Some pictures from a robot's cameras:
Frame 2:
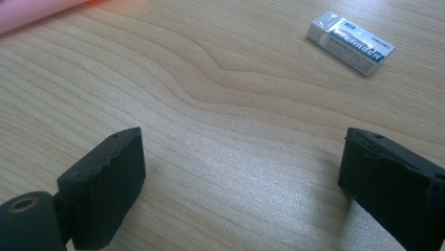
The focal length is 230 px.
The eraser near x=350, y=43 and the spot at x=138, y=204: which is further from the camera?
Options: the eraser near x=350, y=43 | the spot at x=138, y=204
the eraser near x=350, y=43
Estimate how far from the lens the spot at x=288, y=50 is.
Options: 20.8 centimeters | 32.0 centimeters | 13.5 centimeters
13.5 centimeters
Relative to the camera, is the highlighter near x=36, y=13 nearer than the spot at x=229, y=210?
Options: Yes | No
No
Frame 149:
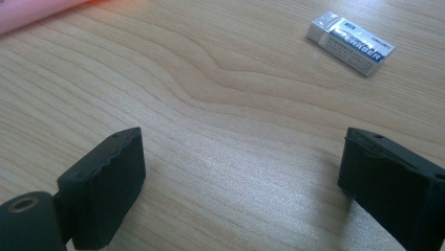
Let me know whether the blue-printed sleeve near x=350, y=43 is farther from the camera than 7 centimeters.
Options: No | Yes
Yes
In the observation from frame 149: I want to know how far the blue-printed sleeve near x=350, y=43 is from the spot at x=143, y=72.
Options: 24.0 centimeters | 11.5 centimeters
11.5 centimeters
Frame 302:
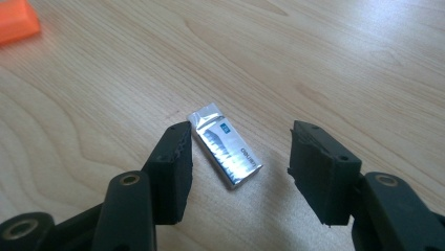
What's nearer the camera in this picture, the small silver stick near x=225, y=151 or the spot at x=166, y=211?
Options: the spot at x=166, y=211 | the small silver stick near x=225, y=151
the spot at x=166, y=211
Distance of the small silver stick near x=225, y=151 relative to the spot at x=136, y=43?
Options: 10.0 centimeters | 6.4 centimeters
10.0 centimeters
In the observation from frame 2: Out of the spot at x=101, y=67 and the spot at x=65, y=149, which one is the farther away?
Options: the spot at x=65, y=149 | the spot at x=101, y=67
the spot at x=101, y=67
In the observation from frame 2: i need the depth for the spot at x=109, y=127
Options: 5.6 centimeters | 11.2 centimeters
11.2 centimeters
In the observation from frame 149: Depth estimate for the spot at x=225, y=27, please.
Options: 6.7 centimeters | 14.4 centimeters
14.4 centimeters
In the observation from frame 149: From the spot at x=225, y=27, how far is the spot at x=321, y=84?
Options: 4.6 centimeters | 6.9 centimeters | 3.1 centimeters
6.9 centimeters
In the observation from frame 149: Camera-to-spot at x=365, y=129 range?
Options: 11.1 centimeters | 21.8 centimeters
11.1 centimeters
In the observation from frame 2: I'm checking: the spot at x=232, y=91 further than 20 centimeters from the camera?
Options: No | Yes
No
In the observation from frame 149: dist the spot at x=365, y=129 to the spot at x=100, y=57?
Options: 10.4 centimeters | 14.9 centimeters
14.9 centimeters
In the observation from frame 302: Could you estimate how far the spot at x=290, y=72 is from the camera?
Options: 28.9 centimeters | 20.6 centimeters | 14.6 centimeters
14.6 centimeters
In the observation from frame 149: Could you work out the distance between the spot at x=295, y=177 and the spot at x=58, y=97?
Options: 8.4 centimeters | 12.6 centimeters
12.6 centimeters
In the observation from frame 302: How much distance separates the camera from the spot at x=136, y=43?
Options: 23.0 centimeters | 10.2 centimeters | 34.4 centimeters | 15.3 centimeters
15.3 centimeters
